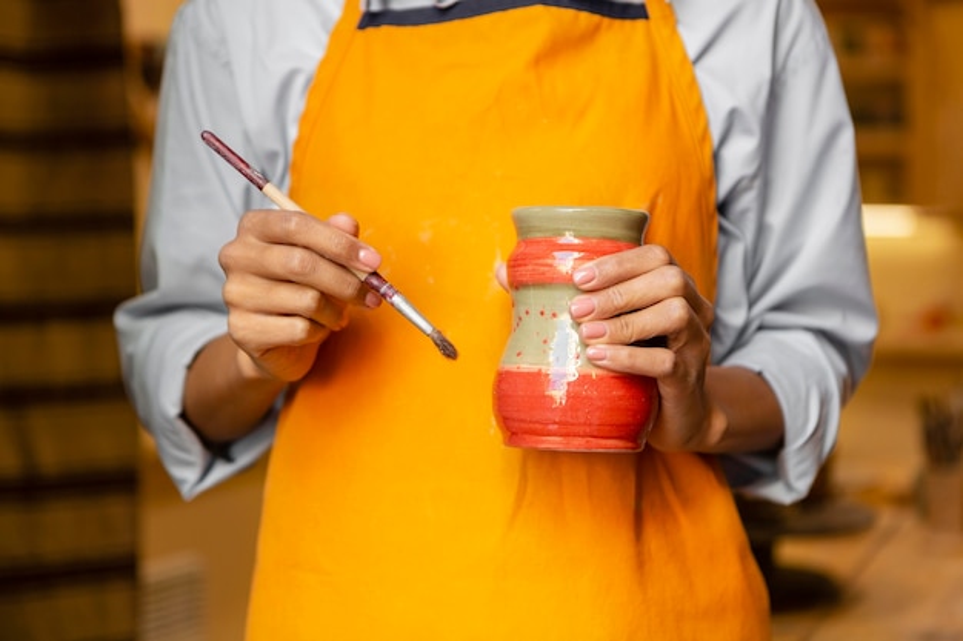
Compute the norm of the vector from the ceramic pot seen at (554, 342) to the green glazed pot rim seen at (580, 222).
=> 0.068 m
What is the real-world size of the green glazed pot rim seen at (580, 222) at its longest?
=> 0.076 m
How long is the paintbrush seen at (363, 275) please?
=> 0.197 m
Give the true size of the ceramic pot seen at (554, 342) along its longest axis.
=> 0.134 m
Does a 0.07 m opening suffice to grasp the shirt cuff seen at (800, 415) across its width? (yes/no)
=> no
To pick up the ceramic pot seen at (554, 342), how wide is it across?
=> 0.081 m
